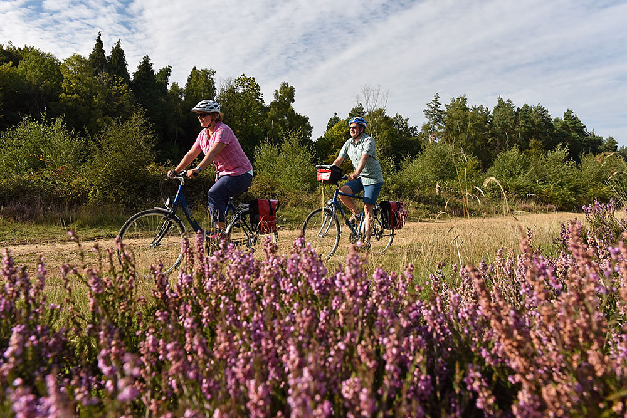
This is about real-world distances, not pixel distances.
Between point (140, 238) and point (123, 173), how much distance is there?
9.45 m

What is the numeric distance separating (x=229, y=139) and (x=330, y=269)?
2276mm

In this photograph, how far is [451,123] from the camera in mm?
62531

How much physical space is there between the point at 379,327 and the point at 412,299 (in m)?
0.30

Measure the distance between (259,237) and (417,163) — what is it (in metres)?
23.5

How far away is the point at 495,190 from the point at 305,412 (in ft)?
83.9

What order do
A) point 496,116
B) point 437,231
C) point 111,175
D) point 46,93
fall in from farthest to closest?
point 496,116
point 46,93
point 111,175
point 437,231

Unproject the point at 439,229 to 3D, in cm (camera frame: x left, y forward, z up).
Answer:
(-362, 1144, -60)

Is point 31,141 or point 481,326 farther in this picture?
point 31,141

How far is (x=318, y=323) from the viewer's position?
6.17 feet

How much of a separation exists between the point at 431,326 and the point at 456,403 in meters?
0.40

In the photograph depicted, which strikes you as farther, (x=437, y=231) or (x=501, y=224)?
(x=437, y=231)

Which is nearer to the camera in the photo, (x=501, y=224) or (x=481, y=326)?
(x=481, y=326)

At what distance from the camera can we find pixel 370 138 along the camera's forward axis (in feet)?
23.3

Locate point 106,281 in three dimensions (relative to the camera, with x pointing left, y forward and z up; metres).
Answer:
(1.23, 2.36, -0.43)

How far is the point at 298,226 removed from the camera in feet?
42.2

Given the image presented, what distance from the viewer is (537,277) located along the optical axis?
5.53ft

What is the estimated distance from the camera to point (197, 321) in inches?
88.5

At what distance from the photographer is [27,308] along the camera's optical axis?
203 centimetres

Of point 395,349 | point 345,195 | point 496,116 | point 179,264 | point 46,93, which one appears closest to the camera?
point 395,349

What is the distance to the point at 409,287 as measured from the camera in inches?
100

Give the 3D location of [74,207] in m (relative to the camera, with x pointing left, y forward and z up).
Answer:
(7.82, 13.01, 0.04)

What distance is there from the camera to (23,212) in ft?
39.4
